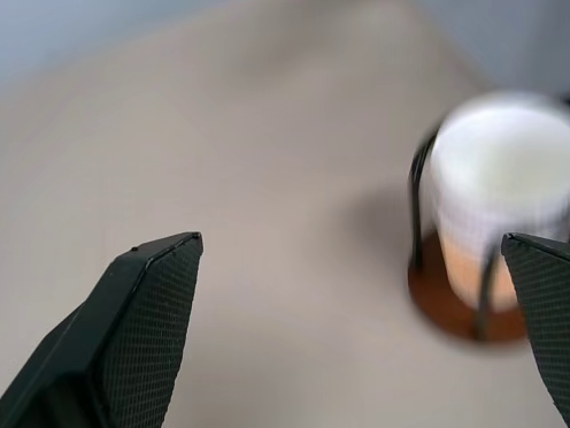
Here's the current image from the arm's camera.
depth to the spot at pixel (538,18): 0.905 m
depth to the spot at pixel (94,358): 0.059 m
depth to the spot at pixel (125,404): 0.066 m
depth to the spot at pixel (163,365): 0.080 m
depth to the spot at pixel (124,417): 0.065 m
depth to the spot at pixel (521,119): 0.225 m
